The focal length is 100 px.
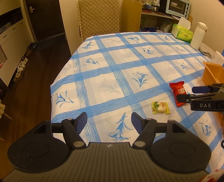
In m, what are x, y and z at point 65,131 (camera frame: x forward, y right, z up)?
(0.073, -0.035, -0.034)

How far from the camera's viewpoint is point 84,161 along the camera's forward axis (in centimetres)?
4.5

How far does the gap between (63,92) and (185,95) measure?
29.8cm

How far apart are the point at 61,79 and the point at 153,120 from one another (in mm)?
285

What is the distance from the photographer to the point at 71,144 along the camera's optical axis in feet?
0.192

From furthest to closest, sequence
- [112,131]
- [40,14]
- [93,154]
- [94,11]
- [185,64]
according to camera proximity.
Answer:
[40,14] → [94,11] → [185,64] → [112,131] → [93,154]

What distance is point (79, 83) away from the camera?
0.925 feet

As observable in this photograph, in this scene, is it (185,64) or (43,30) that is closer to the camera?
(185,64)

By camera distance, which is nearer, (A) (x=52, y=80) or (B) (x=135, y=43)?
(B) (x=135, y=43)

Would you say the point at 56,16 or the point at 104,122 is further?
the point at 56,16

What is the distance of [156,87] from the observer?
27.2 centimetres

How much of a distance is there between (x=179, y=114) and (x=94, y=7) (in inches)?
42.53

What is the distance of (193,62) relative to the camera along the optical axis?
1.178ft

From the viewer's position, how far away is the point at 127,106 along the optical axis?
0.239 metres

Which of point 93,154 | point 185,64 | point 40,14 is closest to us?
point 93,154

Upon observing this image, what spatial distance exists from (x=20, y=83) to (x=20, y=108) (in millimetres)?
517

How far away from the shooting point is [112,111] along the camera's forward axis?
0.758ft

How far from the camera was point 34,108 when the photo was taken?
40.33 inches

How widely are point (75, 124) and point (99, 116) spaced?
0.130m

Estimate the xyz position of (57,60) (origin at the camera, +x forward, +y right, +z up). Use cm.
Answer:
(159.6, -88.8, 49.0)

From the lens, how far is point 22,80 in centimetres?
132.2

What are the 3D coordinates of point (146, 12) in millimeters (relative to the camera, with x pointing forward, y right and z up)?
(775, 362, 745)

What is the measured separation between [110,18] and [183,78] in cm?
96.7
